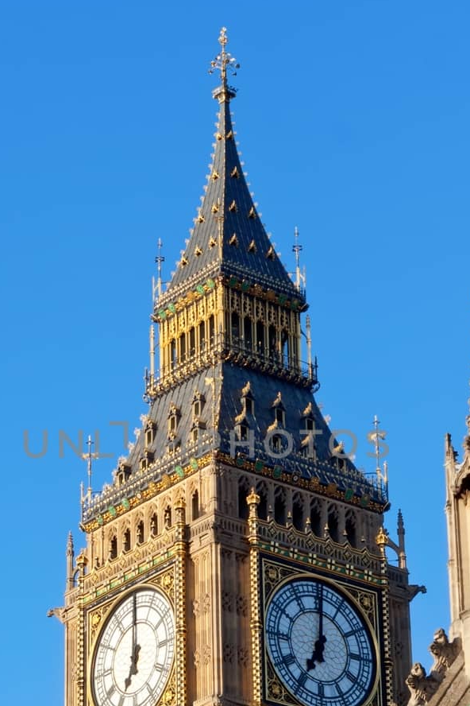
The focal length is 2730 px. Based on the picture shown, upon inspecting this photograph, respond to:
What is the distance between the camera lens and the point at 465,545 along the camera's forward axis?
43846 mm

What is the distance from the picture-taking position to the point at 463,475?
44319 mm

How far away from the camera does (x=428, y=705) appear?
41389mm

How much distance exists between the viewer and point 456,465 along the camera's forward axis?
44.7 metres

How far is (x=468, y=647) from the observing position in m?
42.5

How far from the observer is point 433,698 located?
136ft
